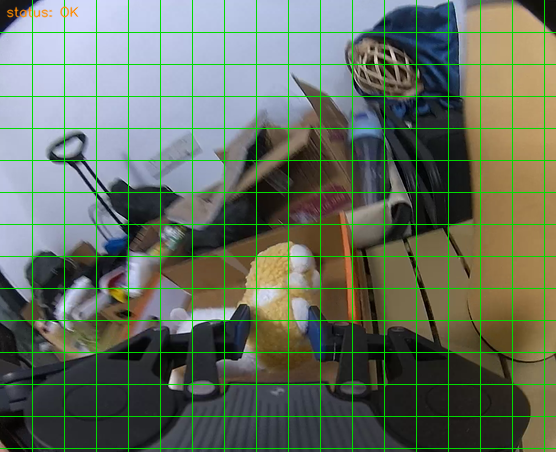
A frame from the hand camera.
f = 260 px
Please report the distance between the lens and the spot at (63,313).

Around 0.445 m.

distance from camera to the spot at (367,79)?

Around 0.530 m.

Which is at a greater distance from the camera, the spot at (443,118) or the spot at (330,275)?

The spot at (443,118).

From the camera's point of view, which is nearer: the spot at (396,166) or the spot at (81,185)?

The spot at (396,166).

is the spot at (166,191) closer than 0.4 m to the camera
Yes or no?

No.

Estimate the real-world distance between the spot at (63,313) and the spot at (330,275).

Around 0.606 m.

